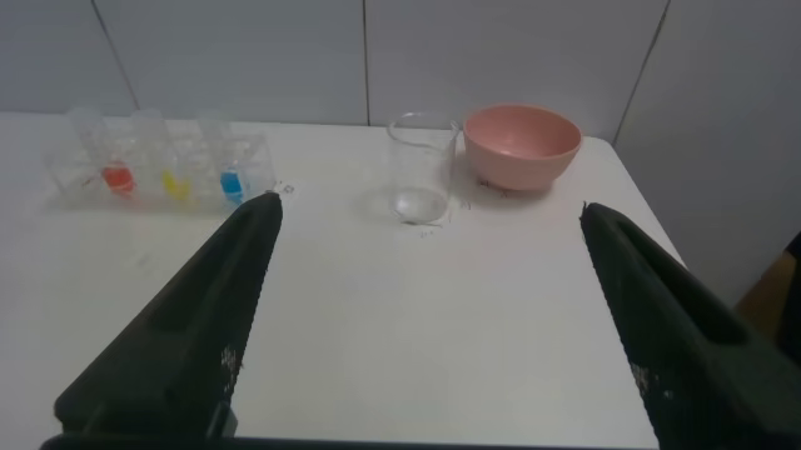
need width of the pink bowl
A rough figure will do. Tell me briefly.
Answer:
About 6 inches.
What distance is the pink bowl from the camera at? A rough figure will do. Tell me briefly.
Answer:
Depth: 22 inches.
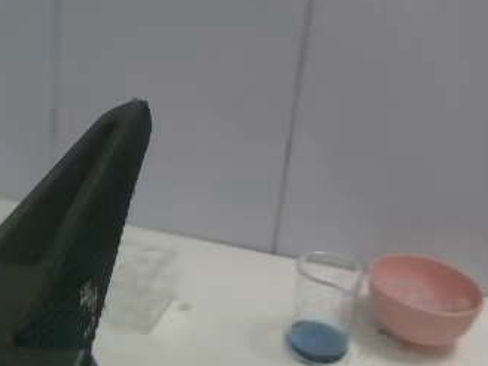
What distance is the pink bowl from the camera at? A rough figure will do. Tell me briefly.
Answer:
Depth: 27 inches.
